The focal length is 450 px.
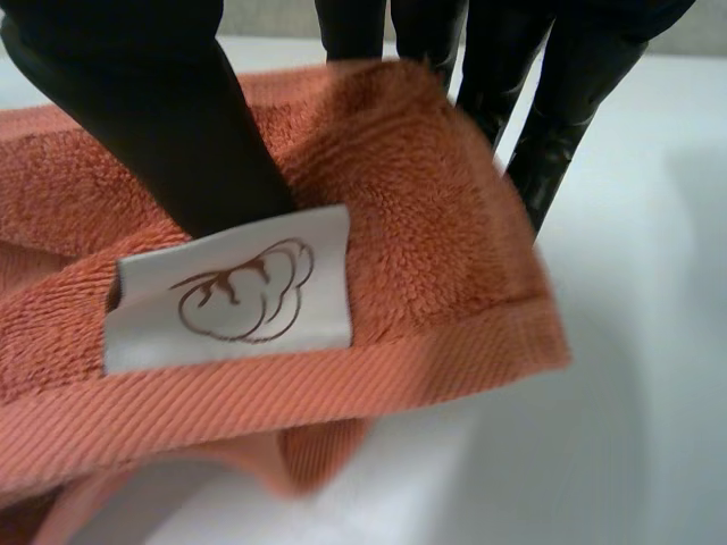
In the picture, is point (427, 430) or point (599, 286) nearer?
point (427, 430)

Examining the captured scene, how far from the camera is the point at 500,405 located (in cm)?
15.5

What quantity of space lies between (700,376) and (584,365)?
3.9 cm

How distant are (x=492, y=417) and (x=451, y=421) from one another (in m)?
0.01

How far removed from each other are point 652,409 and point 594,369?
2.1cm

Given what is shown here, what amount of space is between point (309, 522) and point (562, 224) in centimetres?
18.6

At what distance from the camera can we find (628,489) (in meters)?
0.13

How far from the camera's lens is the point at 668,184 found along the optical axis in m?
0.26

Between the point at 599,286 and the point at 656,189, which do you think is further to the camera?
the point at 656,189

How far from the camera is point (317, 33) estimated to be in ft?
2.09

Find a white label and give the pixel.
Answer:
[227, 290]

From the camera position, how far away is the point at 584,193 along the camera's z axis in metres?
0.26

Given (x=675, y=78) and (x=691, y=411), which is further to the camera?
(x=675, y=78)

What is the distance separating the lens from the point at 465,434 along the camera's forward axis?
148mm

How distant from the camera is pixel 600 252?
0.21 metres

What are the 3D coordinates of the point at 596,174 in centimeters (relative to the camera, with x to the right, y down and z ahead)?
(14.4, -5.8, 27.0)

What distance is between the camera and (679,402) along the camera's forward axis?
0.15 m

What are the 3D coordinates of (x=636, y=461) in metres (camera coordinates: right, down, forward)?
(0.085, 0.059, 0.136)
